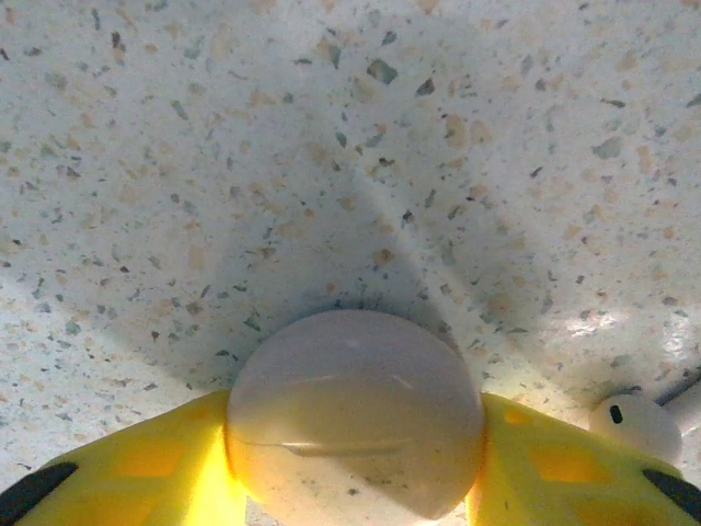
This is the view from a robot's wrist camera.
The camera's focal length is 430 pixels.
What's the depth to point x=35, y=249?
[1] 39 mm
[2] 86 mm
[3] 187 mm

2

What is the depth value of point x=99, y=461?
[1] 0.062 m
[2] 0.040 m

1

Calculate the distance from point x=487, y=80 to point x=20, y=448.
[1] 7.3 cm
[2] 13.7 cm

2

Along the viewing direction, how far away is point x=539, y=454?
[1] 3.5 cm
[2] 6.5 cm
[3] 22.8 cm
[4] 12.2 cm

2

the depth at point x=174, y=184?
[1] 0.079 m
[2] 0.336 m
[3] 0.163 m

1

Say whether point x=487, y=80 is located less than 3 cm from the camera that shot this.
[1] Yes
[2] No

2

